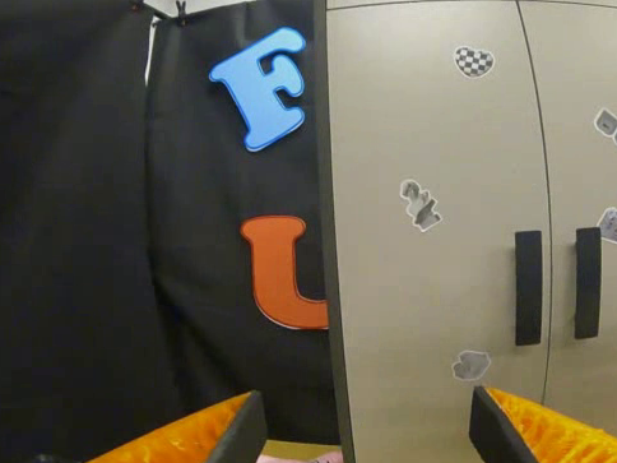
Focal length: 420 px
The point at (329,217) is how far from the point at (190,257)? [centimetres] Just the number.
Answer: 65.5
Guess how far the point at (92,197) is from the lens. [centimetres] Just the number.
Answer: 86.0
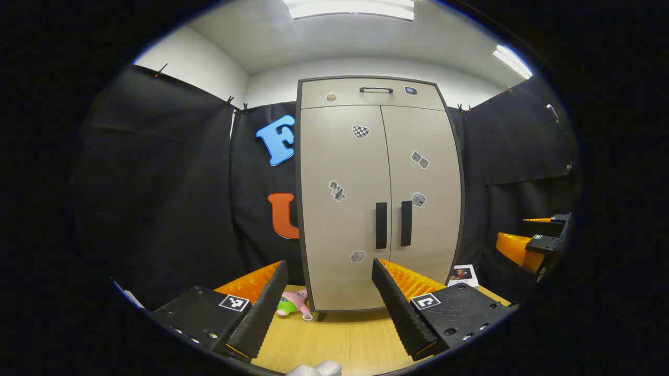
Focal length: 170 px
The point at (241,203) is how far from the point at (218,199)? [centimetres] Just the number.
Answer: 16.7
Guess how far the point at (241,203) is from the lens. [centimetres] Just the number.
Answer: 94.8
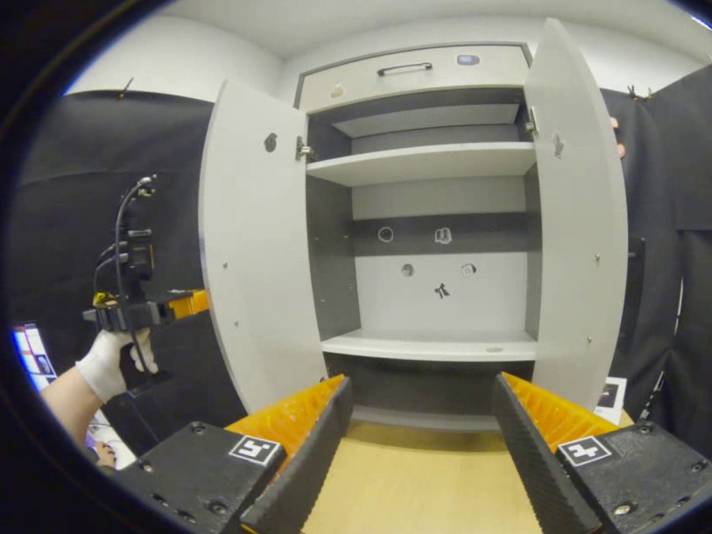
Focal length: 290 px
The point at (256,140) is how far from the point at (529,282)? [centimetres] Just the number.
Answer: 76.3
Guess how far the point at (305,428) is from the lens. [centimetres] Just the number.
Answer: 9.8
